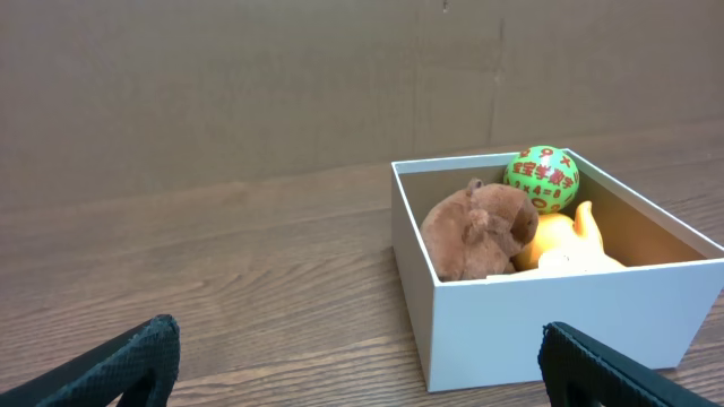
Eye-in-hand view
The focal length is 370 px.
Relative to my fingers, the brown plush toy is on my right.
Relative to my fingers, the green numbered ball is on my right.
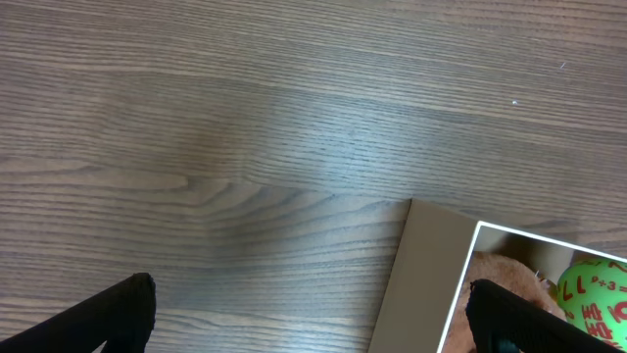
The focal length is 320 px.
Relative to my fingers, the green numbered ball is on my right.
